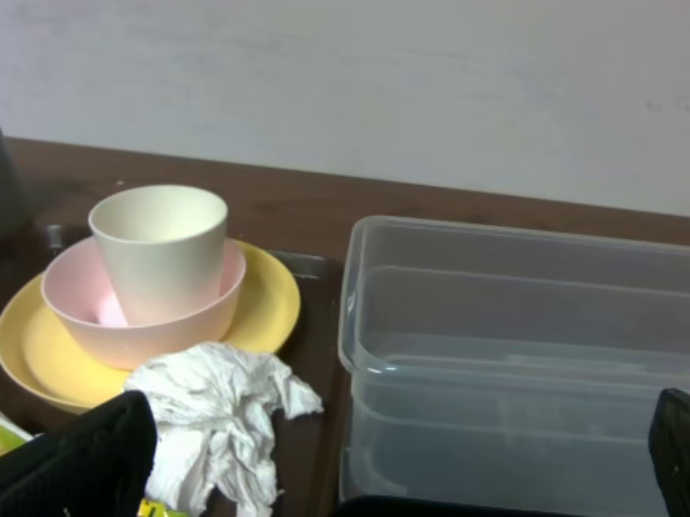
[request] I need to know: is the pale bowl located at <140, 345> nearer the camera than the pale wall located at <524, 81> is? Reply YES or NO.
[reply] YES
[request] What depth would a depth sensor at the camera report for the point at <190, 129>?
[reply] 61.4 cm
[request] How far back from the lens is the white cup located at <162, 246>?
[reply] 28.4 cm
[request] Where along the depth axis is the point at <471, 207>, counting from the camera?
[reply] 56.9 cm
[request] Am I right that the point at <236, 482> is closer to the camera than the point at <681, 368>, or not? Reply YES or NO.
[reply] YES
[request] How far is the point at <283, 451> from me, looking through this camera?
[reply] 27.6 cm
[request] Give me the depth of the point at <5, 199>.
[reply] 44.6 cm
